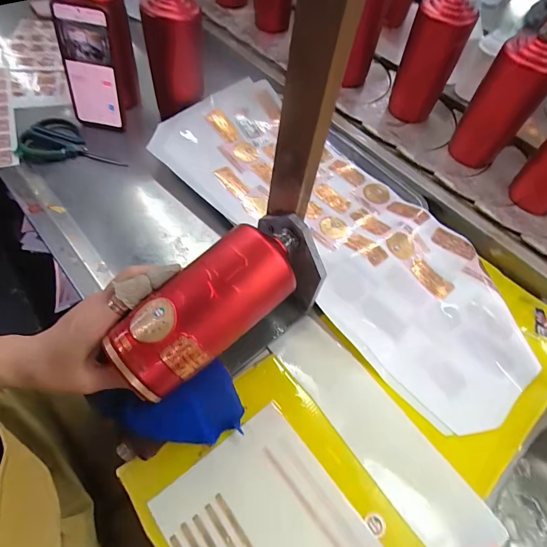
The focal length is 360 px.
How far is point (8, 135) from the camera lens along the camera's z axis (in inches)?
21.26

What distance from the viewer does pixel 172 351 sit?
0.951 ft

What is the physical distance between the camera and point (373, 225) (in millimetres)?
512

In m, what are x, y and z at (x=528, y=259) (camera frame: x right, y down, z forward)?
(0.350, -0.019, 0.489)

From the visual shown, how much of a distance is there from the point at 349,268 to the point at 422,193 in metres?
0.197

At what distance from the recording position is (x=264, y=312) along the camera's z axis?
338 mm

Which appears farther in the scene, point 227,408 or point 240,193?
point 240,193

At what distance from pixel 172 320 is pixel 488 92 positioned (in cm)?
52.9

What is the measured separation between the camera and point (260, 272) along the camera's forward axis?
315 millimetres

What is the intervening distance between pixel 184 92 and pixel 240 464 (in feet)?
1.956

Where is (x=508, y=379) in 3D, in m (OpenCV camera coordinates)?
(0.269, 0.120, 0.408)

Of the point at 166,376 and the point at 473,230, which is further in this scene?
the point at 473,230

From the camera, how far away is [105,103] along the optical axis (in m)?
0.552

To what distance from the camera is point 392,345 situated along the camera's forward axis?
17.14 inches

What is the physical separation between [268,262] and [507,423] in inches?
12.49

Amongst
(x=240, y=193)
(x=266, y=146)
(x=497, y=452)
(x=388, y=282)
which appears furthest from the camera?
(x=266, y=146)

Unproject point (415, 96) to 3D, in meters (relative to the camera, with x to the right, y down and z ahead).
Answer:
(0.257, -0.320, 0.637)

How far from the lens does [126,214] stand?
519 millimetres

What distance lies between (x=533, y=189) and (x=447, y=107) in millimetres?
252

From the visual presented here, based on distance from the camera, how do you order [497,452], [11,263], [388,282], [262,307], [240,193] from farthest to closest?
[11,263], [240,193], [388,282], [497,452], [262,307]

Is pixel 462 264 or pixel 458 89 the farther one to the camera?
pixel 458 89

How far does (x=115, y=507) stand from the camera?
419 millimetres

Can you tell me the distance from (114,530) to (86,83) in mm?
609
